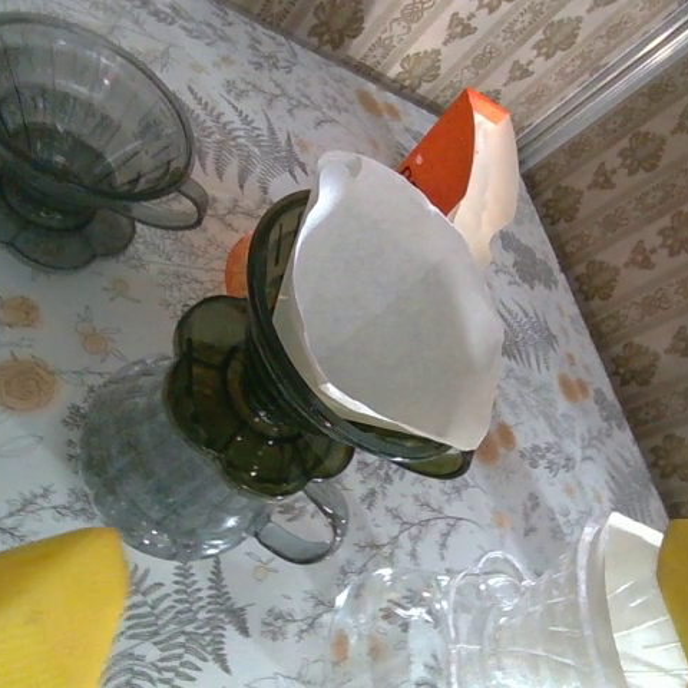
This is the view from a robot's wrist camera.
Which side of the gripper, left or right, faces away from the green dripper located at (247, 416) in the camera image? Return JSON.
Answer:
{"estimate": "right"}
Sweeping the gripper from the image's right edge toward its left edge, which object does it meet first, the green dripper located at (247, 416) or the grey empty dripper located at (75, 144)? Return JSON.
Answer:
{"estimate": "the green dripper"}
